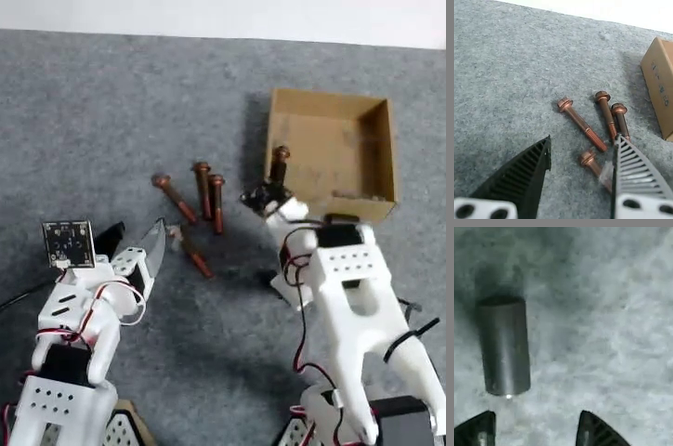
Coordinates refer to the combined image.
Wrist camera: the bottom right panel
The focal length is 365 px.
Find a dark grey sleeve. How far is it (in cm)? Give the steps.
Location: (505, 347)
Opposite edges: (499, 295), (506, 396)
Size in pixels = sqrt((506 - 499)**2 + (396 - 295)**2) = 101 px
True size ~ 3.9 cm
Distance from the camera = focal length * true size / size in pixels = 365 * 3.9 / 101 = 14.1 cm
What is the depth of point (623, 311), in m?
0.145
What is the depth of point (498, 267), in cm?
13.6
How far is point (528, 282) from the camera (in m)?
0.139
